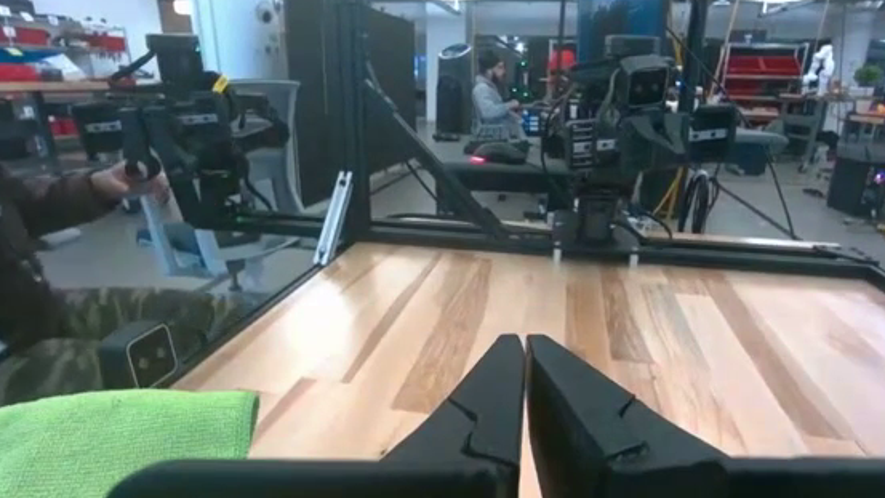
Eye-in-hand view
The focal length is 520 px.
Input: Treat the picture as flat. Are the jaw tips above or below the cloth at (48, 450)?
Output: Above.
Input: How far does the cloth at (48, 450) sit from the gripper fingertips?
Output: 262mm.
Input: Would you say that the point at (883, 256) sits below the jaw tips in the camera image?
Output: No.
